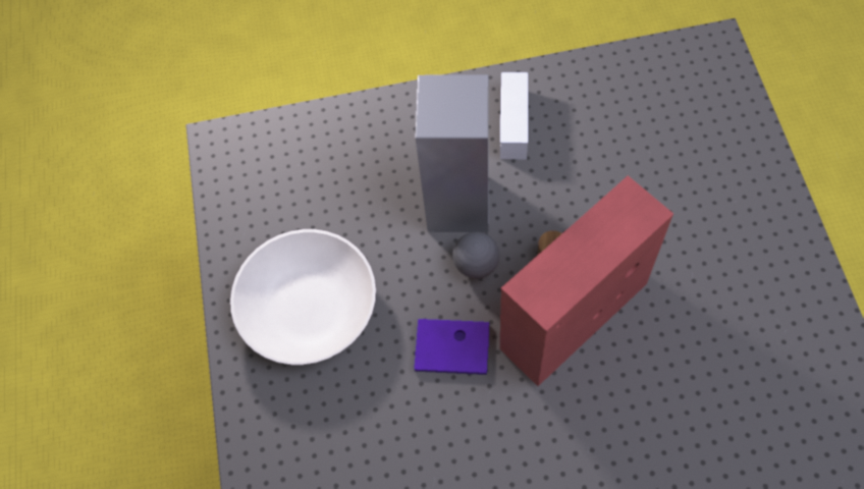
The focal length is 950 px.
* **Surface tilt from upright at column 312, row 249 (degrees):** 46°
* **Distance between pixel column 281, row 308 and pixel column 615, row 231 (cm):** 42.3 centimetres
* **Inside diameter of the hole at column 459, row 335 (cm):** 1.4 centimetres
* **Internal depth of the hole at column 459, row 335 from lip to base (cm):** 0.7 centimetres
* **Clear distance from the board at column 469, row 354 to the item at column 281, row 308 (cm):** 5.9 centimetres
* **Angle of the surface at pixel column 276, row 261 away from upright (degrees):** 48°
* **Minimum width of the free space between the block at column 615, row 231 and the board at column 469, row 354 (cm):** 1.3 centimetres
